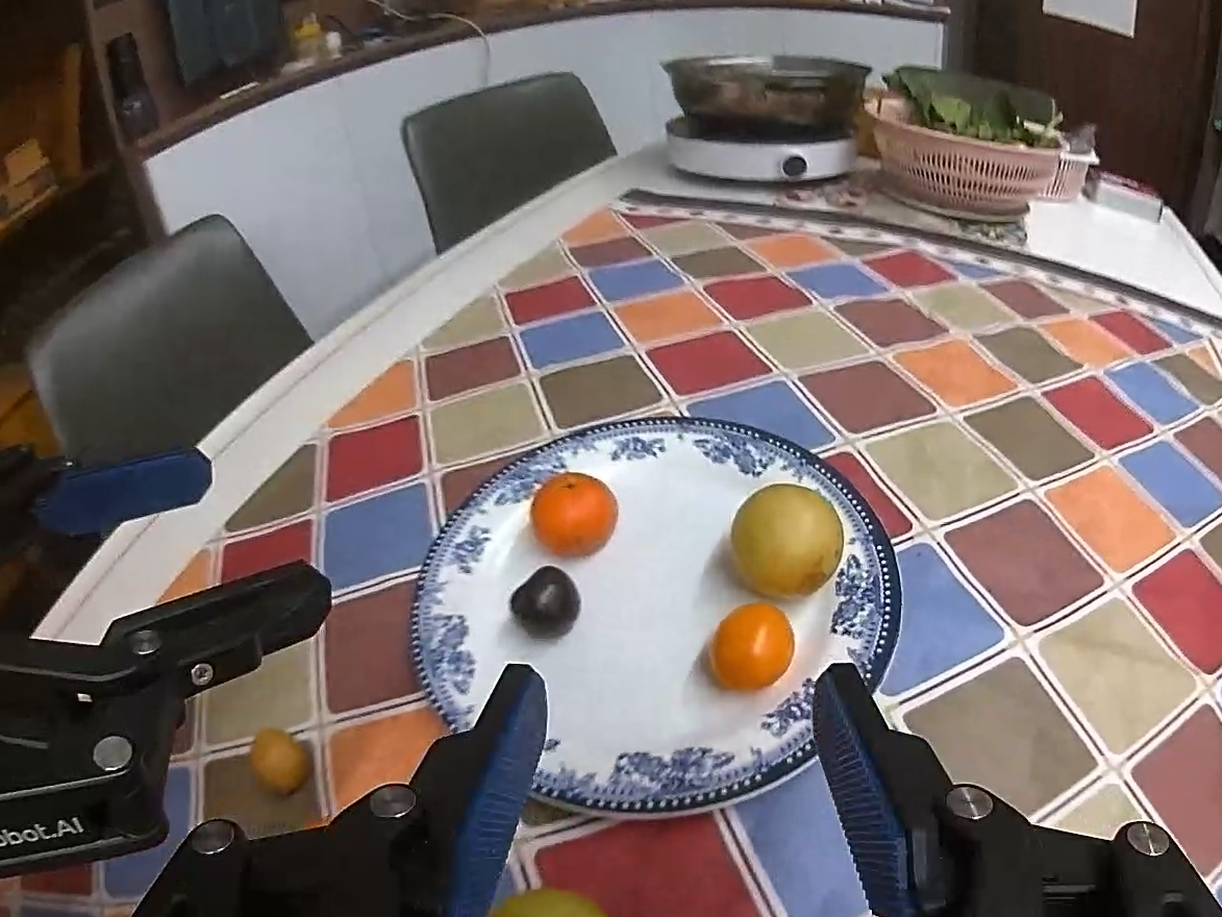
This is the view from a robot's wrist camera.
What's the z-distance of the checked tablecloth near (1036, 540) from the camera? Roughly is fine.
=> Around 12 inches.
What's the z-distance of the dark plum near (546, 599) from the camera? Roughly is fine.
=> Around 10 inches.
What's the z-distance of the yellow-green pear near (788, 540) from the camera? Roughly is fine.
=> Around 10 inches.
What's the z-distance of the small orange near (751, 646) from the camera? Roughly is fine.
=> Around 9 inches.
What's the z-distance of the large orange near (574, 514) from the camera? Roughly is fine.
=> Around 11 inches.
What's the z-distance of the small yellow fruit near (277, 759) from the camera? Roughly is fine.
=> Around 8 inches.
